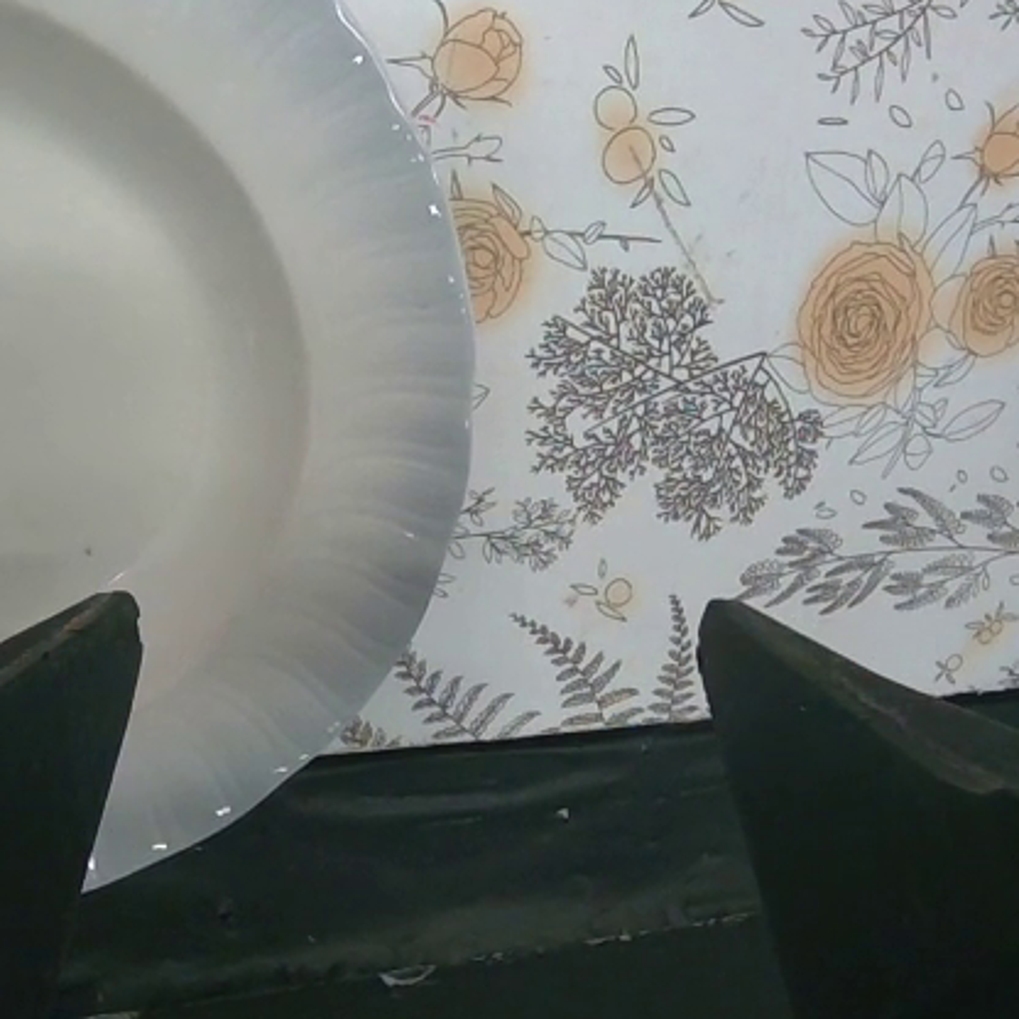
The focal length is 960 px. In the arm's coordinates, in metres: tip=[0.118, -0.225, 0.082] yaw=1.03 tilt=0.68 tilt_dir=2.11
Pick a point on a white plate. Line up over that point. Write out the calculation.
White plate: at (62, 270)
Where the gripper would land: (362, 562)
Gap right in the picture ≈ -0.046 m
Gap up in the picture ≈ 0.052 m
Picture right, in the arm's axes = (cos(yaw), sin(yaw)) = (cos(1.03), sin(1.03)) = (0.515, 0.857)
Picture up, in the arm's axes = (-sin(yaw), cos(yaw)) = (-0.857, 0.515)
Move = gap right * picture right + gap up * picture up = -0.046 * (0.515, 0.857) + 0.052 * (-0.857, 0.515) = (-0.068, -0.013) m
Goal = tip + move = (0.118, -0.225) + (-0.068, -0.013) = (0.050, -0.238) m
Length of the move = sqrt((-0.068)^2 + (-0.013)^2) = 0.069 m
Already lined up (within 0.02 m)? 0.069 >= 0.02, so no
